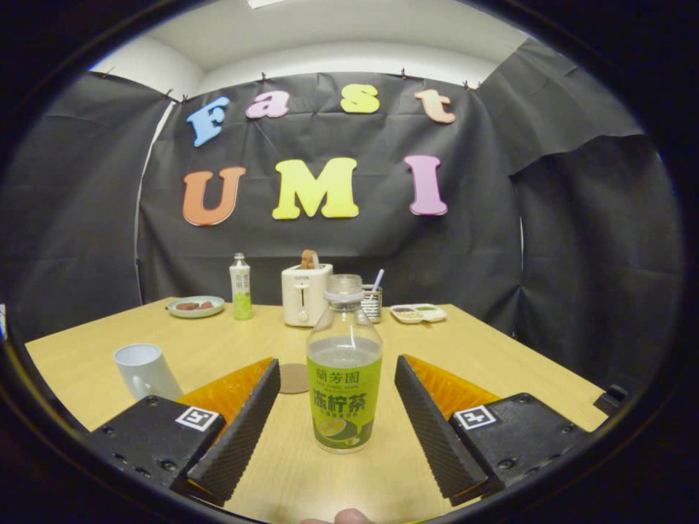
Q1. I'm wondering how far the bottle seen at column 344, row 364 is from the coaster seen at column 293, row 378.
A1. 23 cm.

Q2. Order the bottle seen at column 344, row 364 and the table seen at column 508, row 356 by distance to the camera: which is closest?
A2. The bottle.

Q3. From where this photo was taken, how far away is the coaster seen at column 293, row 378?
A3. 32 cm.

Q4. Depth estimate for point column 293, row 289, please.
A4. 58 cm.

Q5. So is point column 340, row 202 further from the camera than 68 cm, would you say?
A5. Yep.

